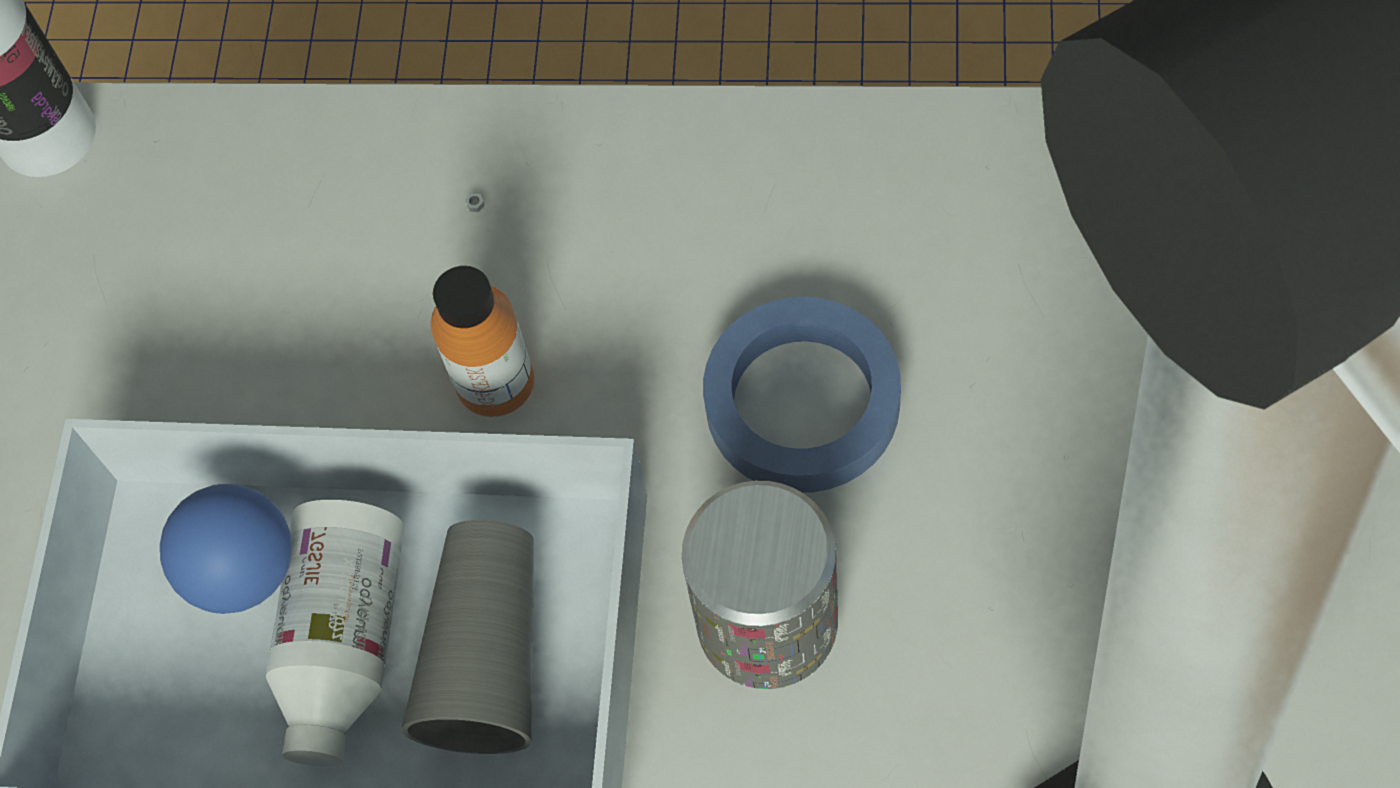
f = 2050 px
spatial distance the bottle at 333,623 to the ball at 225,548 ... 6.6 cm.
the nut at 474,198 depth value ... 119.8 cm.
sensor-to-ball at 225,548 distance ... 101.0 cm.
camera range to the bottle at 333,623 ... 102.9 cm.
